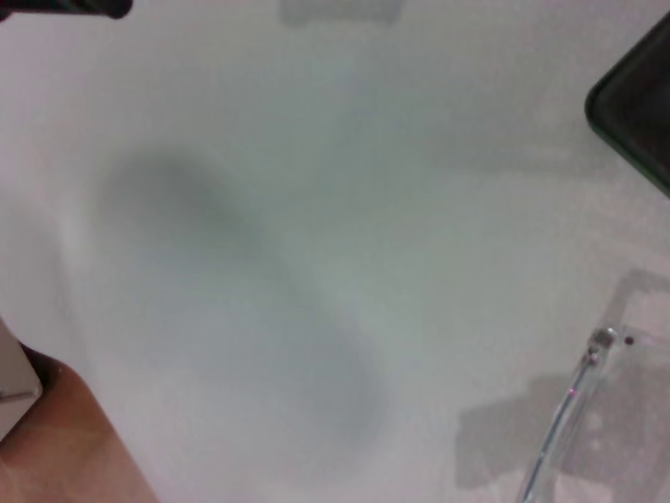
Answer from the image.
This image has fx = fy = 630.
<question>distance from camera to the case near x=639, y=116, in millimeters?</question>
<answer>202 mm</answer>
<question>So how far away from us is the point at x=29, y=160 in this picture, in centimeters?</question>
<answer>34.1 cm</answer>
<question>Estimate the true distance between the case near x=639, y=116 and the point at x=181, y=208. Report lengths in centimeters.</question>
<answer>19.5 cm</answer>
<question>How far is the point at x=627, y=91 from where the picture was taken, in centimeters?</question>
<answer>20.4 cm</answer>
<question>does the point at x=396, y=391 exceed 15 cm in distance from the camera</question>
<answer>yes</answer>
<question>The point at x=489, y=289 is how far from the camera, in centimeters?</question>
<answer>23.3 cm</answer>
